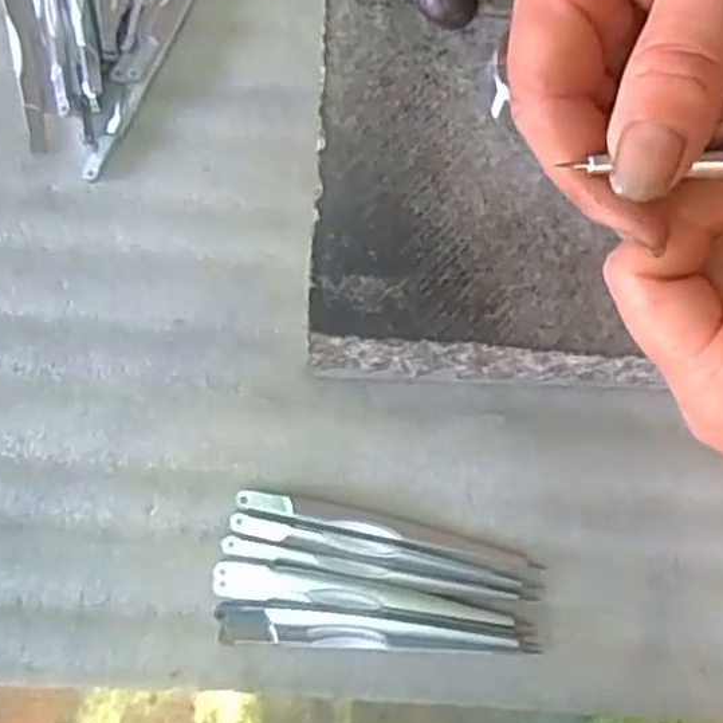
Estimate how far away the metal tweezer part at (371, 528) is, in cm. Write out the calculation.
Edge pixels: (237, 495), (543, 569)
Actual size ≈ 11.1 cm
Apparent size = √((543 - 237)² + (569 - 495)²) = 315 px
Focal length ≈ 850 px
Distance from the camera = focal length × actual size / apparent size = 850 × 11.1 / 315 = 30.0 cm
